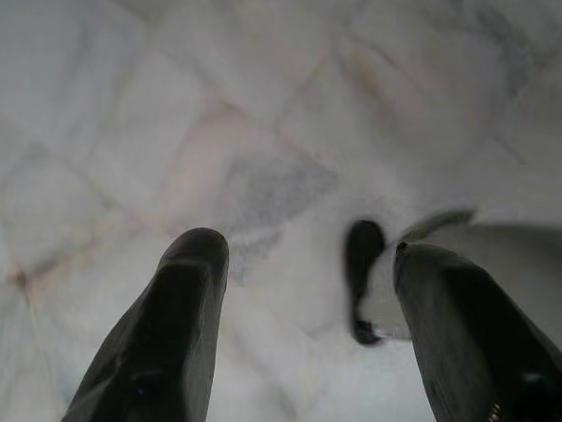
The surface at (11, 78) is at a depth of 33 inches.
Of the surface at (238, 105) and the surface at (40, 92), the more remote from the camera is the surface at (40, 92).
The depth at the surface at (377, 352) is 25 inches.
The distance from the camera to the surface at (287, 405) is 26 inches.
The depth of the surface at (355, 98) is 26 inches.
From the lens, the surface at (233, 350) is about 27 inches away.
